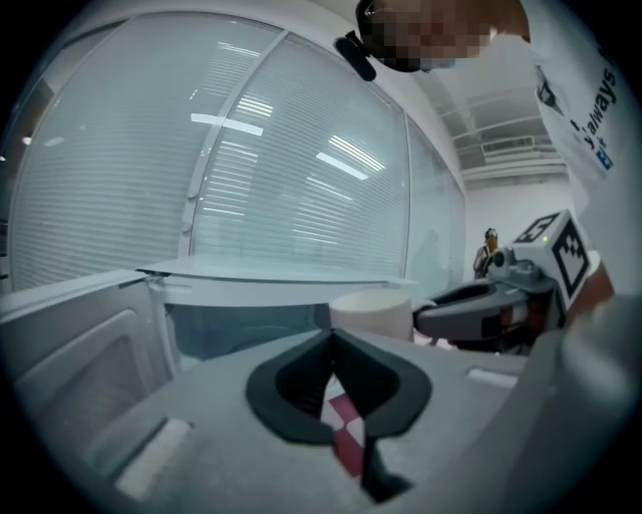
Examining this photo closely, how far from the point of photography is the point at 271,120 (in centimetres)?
54.1

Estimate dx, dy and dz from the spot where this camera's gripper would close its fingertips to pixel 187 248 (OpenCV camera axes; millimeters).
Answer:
(-497, -85, 327)

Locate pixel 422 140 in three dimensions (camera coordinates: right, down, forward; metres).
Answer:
(1.122, -1.322, 1.268)

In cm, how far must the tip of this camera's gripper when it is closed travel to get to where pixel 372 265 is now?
86.6

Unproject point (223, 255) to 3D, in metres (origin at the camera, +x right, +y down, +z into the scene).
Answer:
(-0.376, -0.006, 0.511)

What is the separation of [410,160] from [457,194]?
180.7 cm

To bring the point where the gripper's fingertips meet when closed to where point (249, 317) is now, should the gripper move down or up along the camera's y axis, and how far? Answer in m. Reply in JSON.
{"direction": "down", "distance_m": 0.184}

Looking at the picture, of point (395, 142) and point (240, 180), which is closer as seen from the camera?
point (240, 180)

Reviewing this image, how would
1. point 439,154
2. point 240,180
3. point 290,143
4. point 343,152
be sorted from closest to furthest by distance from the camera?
point 240,180 < point 290,143 < point 343,152 < point 439,154

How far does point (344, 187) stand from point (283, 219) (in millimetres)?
387

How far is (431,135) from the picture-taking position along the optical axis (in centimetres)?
141.0

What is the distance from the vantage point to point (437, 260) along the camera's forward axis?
59.39 inches

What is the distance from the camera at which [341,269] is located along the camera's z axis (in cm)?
79.5

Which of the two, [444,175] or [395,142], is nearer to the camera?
[395,142]

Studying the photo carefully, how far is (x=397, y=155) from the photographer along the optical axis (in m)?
1.01

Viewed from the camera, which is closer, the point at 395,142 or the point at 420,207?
the point at 395,142

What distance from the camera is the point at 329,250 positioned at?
0.75m

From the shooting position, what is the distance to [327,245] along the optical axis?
29.24 inches

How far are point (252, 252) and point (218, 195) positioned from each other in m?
0.26

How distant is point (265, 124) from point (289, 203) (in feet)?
1.29

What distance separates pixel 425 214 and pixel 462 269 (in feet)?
7.04

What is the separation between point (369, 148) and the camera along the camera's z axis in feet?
2.79

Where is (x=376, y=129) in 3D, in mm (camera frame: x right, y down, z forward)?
(392, -940, 879)

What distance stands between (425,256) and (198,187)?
5.657 ft

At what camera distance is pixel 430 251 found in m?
1.38

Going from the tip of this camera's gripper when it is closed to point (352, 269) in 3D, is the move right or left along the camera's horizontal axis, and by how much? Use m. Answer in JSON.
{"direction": "right", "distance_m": 0.157}

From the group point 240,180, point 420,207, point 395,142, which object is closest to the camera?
point 240,180
